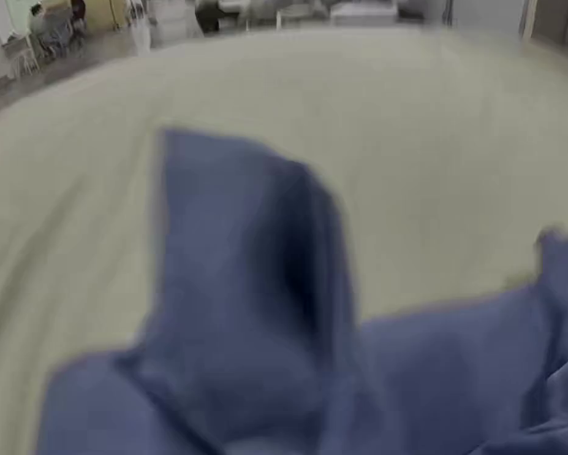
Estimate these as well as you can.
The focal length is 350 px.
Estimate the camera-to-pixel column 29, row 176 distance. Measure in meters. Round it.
0.3 m.
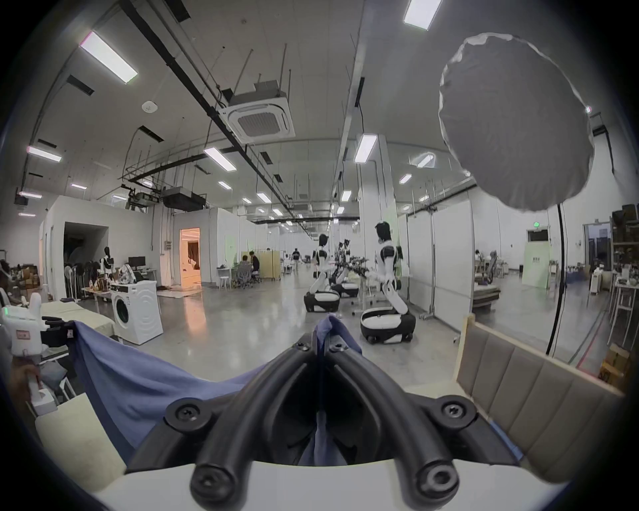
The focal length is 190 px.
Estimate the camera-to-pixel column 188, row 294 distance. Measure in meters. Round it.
5.2 m.
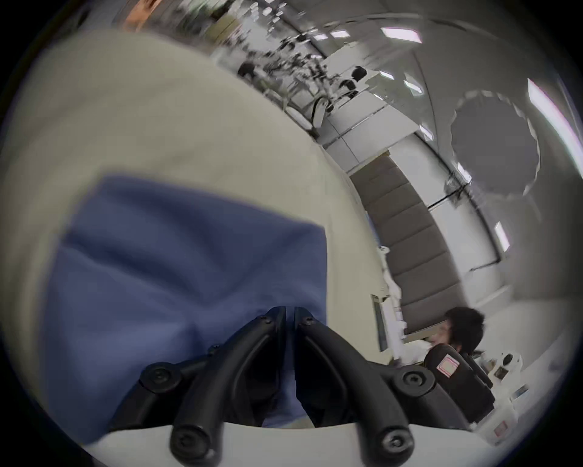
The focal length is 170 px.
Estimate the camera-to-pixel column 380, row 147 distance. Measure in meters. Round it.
2.3 m.
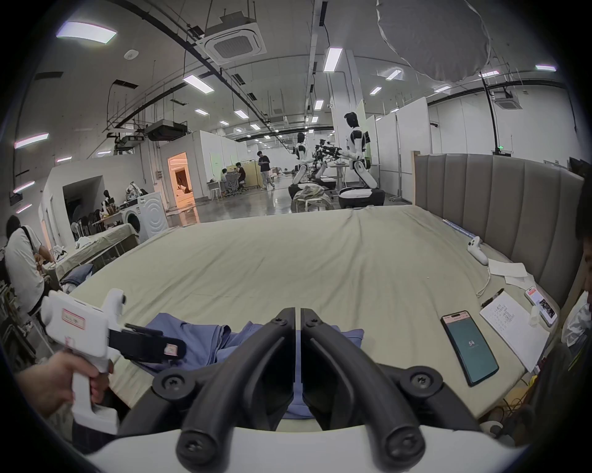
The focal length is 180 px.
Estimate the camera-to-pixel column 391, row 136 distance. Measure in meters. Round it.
2.9 m.
